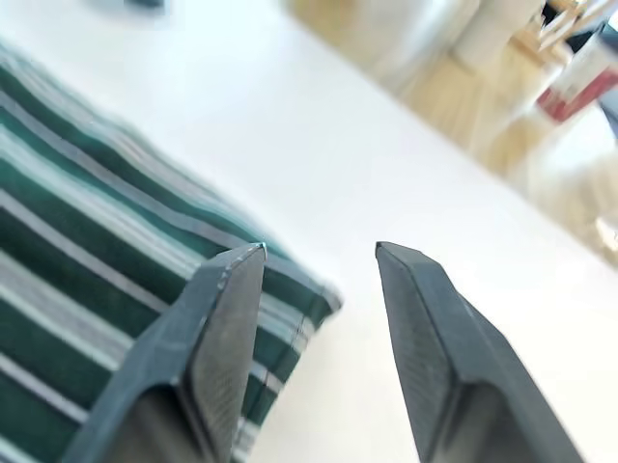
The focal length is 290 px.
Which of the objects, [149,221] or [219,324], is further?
[149,221]

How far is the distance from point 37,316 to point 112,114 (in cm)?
11.5

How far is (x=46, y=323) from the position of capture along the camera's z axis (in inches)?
4.23

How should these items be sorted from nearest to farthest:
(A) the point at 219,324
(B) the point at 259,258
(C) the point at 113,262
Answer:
(A) the point at 219,324
(B) the point at 259,258
(C) the point at 113,262

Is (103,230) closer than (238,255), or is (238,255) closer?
(238,255)

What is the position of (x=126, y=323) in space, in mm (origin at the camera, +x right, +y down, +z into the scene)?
(-75, 32, 118)

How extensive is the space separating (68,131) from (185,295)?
0.489 ft

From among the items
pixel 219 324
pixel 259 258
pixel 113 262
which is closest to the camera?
pixel 219 324

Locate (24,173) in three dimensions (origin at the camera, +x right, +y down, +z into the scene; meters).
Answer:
(-0.130, -0.032, 0.130)

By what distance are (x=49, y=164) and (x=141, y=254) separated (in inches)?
2.51

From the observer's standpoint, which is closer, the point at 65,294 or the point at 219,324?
the point at 219,324

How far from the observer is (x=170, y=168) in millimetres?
160

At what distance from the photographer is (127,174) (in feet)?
0.492

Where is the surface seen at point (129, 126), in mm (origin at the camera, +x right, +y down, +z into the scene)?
(-103, -66, 164)

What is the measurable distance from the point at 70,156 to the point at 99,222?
42 millimetres

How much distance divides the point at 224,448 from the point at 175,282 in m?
0.075

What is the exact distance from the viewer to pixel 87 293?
0.117m

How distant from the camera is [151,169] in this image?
0.156m

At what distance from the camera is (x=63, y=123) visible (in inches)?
5.92

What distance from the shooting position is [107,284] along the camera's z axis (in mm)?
122

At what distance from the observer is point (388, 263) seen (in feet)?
0.260

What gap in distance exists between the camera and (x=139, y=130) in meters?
0.166

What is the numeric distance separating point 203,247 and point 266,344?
0.050 metres
